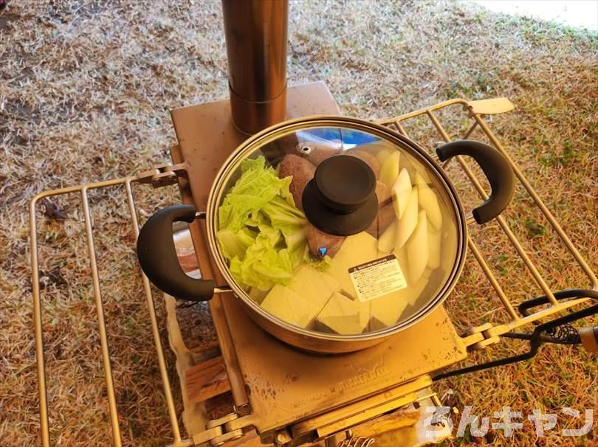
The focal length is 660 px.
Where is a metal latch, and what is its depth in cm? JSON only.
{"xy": [163, 175], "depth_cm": 67.3}
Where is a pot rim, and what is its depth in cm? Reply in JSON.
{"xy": [350, 124], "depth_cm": 61.1}
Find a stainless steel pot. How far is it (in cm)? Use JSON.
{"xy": [347, 229], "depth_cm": 53.8}
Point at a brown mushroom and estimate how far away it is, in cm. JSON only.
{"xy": [297, 175], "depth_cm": 58.2}
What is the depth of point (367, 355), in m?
0.599
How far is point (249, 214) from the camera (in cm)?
56.8
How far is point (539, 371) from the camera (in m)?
0.907
